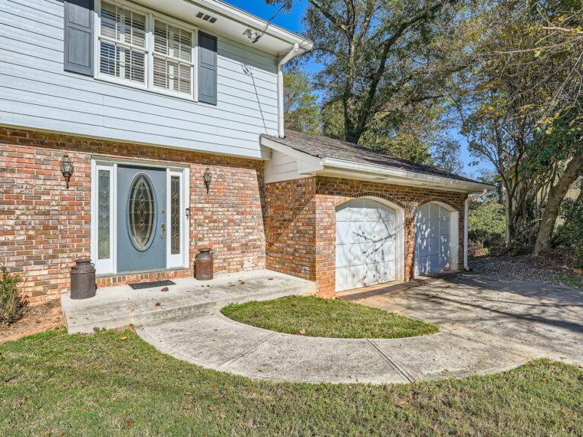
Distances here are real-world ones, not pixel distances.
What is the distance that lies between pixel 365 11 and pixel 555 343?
15233 mm

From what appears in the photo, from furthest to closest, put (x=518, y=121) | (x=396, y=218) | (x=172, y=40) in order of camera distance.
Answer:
(x=518, y=121) > (x=396, y=218) > (x=172, y=40)

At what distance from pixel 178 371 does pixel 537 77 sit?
444 inches

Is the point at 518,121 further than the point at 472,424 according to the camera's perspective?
Yes

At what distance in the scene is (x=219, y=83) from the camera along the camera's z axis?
6699 millimetres

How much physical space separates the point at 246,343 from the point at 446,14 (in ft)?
47.0

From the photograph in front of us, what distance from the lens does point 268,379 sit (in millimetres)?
2943

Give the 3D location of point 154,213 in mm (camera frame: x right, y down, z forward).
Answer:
(-2603, -96, 6171)

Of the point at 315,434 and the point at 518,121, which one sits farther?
the point at 518,121

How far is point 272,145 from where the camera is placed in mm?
6818

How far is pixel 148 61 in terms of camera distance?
5.94 metres

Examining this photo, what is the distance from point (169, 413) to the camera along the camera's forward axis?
2.41 m

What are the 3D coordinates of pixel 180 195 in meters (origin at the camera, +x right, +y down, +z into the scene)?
(-2.20, -0.47, 6.42)

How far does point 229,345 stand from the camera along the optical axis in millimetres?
3677

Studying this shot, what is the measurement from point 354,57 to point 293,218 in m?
10.5

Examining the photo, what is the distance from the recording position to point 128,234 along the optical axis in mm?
5900

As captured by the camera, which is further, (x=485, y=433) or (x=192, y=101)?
(x=192, y=101)

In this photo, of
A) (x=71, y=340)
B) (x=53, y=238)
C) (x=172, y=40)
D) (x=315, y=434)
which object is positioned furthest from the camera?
(x=172, y=40)

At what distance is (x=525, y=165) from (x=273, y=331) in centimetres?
1001

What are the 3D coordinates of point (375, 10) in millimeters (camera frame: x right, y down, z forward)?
(3763, -9298, 14174)

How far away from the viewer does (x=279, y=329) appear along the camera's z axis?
165 inches

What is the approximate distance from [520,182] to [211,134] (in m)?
11.8

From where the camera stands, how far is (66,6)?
5102 millimetres
